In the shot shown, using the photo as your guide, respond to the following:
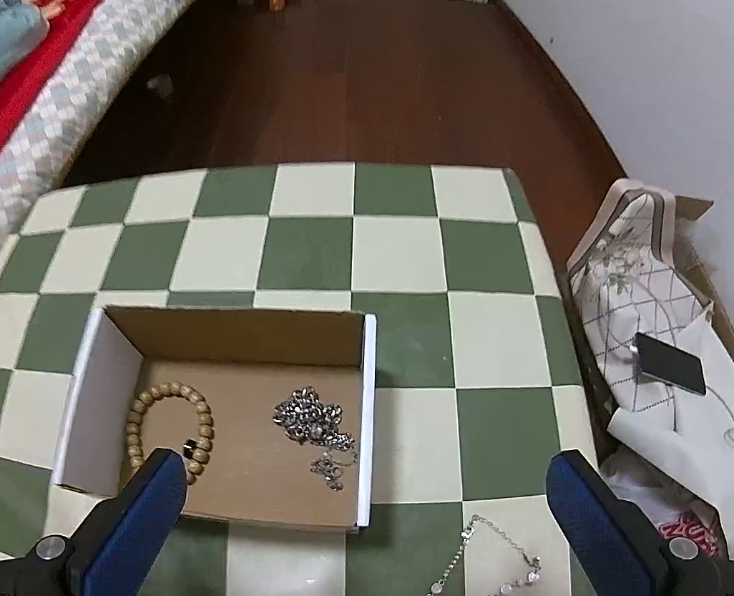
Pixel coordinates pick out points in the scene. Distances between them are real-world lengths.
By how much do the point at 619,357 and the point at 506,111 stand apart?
946 mm

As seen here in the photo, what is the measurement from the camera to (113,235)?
1.231 feet

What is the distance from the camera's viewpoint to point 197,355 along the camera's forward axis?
0.981 feet

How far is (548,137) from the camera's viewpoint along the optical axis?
120.6 centimetres

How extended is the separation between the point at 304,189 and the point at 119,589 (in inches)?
14.85

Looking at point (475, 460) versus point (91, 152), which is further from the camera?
point (91, 152)

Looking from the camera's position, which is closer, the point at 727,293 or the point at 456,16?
the point at 727,293

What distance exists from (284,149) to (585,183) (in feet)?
2.727

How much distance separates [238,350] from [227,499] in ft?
0.332

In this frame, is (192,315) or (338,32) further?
(338,32)

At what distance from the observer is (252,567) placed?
0.233 meters

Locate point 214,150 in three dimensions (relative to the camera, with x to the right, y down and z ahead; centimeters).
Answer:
(-41.6, -40.9, 111.6)

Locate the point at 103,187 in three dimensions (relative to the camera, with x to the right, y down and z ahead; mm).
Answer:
(-289, -127, 415)

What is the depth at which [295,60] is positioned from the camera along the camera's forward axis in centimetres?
140.2

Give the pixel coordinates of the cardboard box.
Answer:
(227, 336)

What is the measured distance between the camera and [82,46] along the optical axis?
60.6 centimetres

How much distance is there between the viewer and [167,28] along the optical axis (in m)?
0.834

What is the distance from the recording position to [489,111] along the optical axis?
125.1 cm

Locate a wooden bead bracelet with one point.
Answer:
(168, 426)
